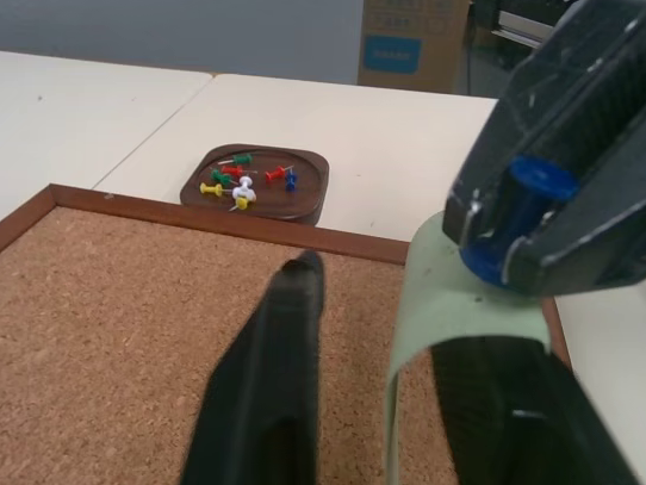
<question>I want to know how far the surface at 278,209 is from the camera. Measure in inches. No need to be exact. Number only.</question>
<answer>11</answer>
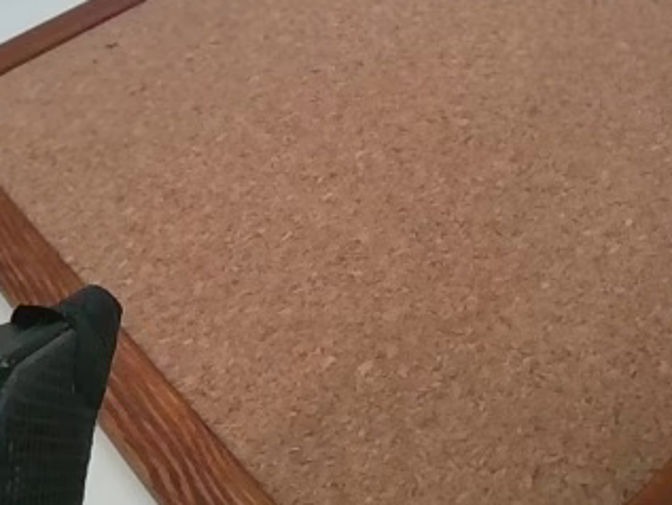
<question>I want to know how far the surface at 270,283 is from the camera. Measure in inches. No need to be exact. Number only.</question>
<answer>8</answer>
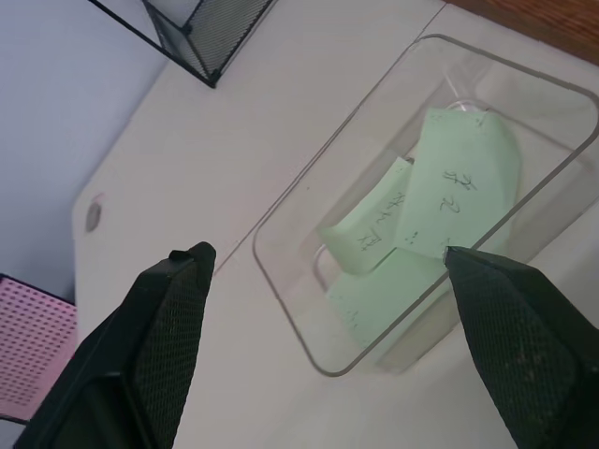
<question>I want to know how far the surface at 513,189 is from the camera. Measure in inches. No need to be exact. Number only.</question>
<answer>7</answer>
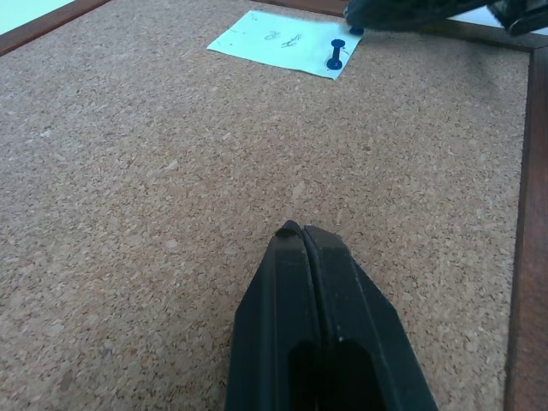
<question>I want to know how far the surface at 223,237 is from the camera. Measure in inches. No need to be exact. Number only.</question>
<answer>4</answer>
